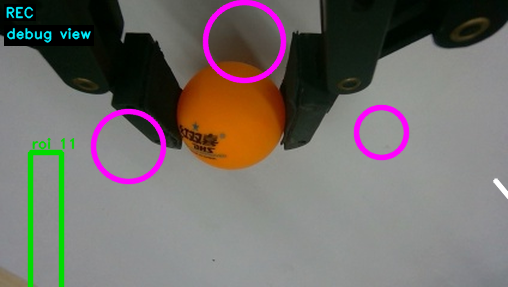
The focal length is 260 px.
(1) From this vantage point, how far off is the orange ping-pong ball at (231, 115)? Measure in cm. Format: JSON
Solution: {"value_cm": 7.6}
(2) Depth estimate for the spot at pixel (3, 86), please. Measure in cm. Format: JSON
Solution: {"value_cm": 13.1}
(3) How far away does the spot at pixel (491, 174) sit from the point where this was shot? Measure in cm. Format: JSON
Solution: {"value_cm": 13.3}
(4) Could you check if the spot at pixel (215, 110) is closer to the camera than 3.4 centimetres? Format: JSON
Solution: {"value": false}
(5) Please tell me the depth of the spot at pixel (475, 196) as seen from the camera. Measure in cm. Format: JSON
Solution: {"value_cm": 13.8}
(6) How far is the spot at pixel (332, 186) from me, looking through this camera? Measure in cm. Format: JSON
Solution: {"value_cm": 14.1}
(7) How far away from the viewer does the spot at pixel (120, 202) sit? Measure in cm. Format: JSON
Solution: {"value_cm": 15.4}
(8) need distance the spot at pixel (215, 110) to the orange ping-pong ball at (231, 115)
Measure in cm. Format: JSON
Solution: {"value_cm": 0.5}
